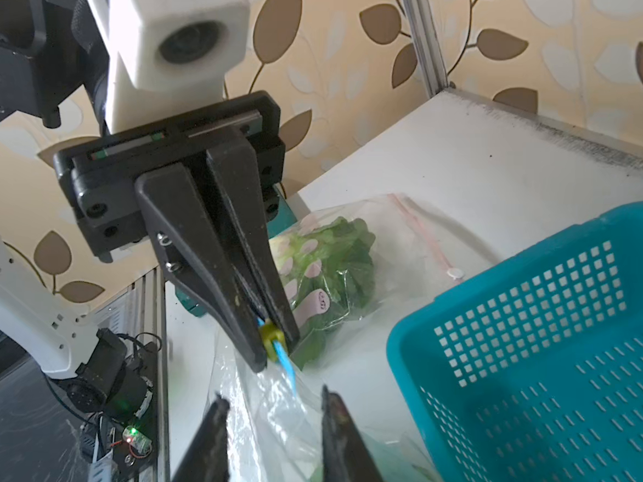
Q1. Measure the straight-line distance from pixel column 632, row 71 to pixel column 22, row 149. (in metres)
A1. 0.923 meters.

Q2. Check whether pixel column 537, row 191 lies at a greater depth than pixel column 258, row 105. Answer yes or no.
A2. Yes.

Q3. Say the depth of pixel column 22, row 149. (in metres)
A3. 0.594 meters.

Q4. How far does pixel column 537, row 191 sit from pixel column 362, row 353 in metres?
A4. 0.309 meters.

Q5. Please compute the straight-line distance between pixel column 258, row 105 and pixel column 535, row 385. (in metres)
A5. 0.366 meters.

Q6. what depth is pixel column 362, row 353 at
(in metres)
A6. 0.488 meters.

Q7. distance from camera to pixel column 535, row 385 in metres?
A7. 0.395 meters.

